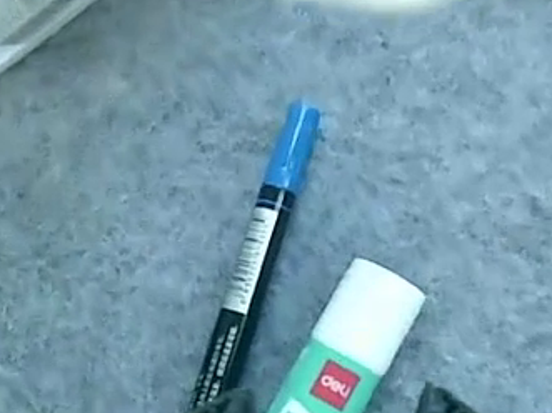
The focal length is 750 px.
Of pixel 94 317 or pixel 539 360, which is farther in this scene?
pixel 94 317

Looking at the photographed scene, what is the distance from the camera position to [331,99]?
0.222m

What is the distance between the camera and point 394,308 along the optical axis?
0.576ft

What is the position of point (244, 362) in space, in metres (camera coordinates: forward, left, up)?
(0.197, 0.008, -0.041)

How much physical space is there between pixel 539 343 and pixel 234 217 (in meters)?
0.092

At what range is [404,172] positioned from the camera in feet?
0.665

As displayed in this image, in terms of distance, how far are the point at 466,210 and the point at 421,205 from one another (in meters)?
0.012

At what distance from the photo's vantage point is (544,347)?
0.562ft

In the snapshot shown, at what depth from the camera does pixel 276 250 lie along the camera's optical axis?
0.665 ft

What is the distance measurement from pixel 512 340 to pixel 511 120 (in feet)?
0.194

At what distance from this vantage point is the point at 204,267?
216 mm

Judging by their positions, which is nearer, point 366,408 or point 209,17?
point 366,408

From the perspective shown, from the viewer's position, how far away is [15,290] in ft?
0.787

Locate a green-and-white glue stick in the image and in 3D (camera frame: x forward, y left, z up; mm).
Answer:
(342, 352), at (171, -15, -34)

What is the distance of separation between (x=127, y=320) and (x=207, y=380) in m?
0.040

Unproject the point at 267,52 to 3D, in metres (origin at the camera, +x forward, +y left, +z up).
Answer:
(0.238, 0.002, 0.048)

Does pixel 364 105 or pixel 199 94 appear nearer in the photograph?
pixel 364 105

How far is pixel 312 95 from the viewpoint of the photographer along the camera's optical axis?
22.5 centimetres
